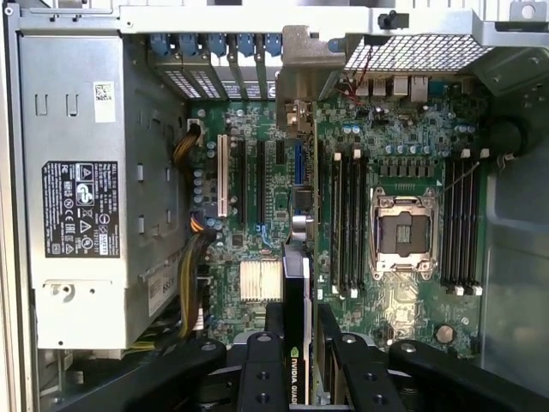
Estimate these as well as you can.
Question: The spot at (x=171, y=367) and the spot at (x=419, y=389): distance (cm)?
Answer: 7.3 centimeters.

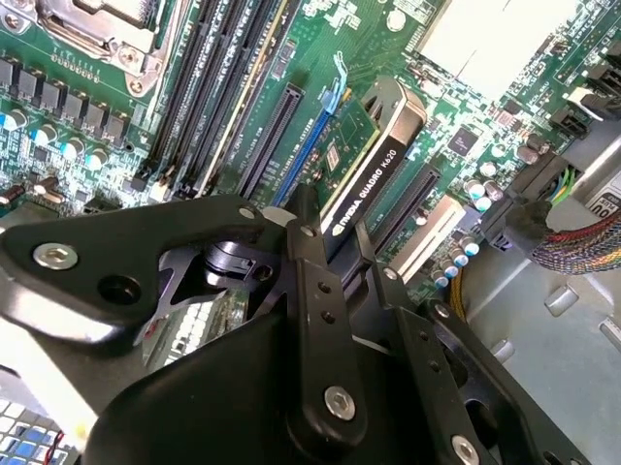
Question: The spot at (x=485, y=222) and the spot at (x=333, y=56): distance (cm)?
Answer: 11.9 centimeters.

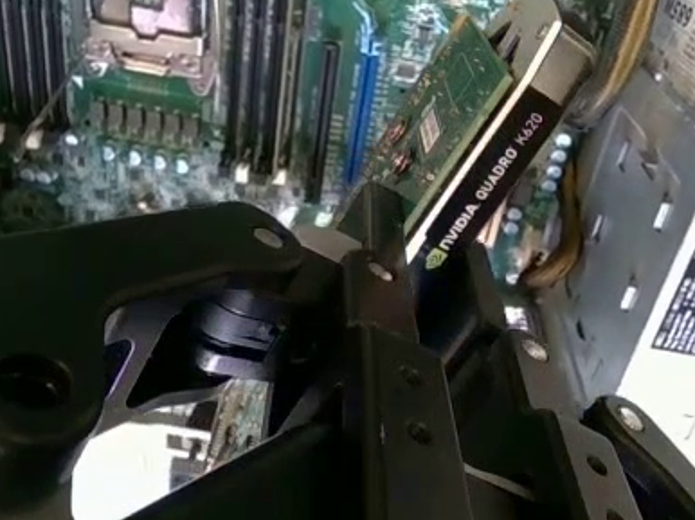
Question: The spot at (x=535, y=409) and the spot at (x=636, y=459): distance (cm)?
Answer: 1.8 centimeters.

